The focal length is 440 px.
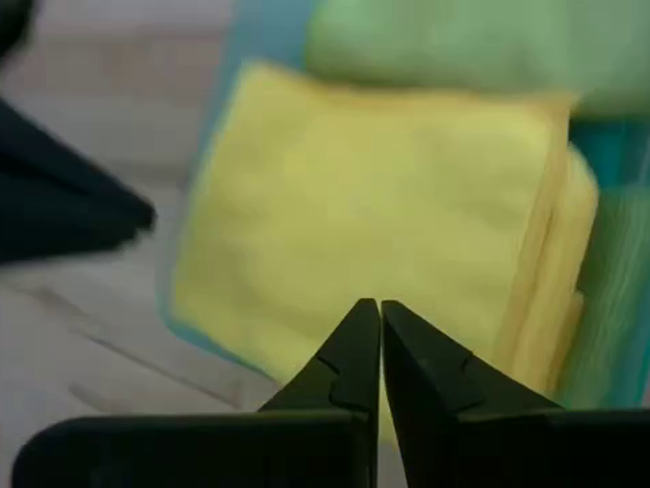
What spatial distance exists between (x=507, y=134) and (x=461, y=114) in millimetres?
20

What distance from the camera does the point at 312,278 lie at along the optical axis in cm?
17.2

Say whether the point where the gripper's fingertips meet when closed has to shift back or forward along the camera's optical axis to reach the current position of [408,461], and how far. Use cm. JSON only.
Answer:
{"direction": "back", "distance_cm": 2.8}

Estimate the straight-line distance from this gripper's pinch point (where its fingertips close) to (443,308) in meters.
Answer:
0.052

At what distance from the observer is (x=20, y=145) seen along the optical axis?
121 millimetres

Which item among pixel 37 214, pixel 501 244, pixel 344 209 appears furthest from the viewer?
pixel 344 209

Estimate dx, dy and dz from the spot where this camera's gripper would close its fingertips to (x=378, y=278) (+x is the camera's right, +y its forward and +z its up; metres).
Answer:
(0.004, 0.056, 0.005)

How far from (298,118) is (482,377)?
0.145m

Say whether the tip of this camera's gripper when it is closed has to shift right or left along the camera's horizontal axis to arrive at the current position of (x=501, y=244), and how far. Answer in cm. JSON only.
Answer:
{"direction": "right", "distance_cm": 4.5}

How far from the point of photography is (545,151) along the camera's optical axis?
14.7 centimetres

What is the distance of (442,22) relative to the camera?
0.182 m

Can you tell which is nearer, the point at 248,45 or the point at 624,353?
the point at 624,353

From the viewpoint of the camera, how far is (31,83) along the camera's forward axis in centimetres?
40.6

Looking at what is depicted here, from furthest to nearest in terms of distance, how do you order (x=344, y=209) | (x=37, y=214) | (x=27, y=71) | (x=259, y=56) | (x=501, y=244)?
(x=27, y=71)
(x=259, y=56)
(x=344, y=209)
(x=501, y=244)
(x=37, y=214)

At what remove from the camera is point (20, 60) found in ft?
1.375

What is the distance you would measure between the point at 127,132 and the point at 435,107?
0.834ft

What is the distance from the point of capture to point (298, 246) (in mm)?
175

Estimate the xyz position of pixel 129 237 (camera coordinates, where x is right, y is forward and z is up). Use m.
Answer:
(-0.057, 0.131, 0.002)

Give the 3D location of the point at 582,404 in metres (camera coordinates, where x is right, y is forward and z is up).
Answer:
(0.093, 0.154, -0.058)

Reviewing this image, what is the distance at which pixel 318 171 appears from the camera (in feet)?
0.591

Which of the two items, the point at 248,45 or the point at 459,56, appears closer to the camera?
the point at 459,56

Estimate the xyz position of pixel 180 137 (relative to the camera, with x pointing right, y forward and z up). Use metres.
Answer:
(-0.099, 0.309, 0.073)

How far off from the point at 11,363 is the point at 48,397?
5.7 centimetres

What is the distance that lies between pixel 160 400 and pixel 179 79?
21.9 cm

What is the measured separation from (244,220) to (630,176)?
6.22 inches

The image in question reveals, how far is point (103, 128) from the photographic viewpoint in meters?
0.350
